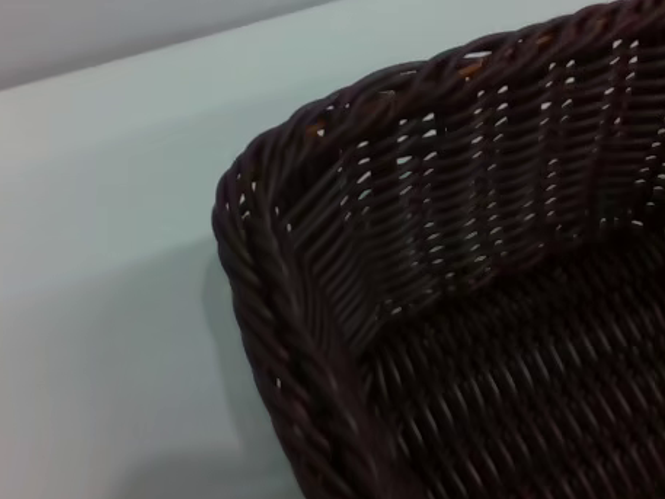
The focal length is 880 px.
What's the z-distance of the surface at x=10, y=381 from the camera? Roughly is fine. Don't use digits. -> Thirty-six centimetres
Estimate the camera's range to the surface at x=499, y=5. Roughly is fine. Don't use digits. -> Forty-eight centimetres
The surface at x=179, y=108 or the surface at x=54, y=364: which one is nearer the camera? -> The surface at x=54, y=364
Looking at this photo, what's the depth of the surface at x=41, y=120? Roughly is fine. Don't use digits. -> Forty-four centimetres
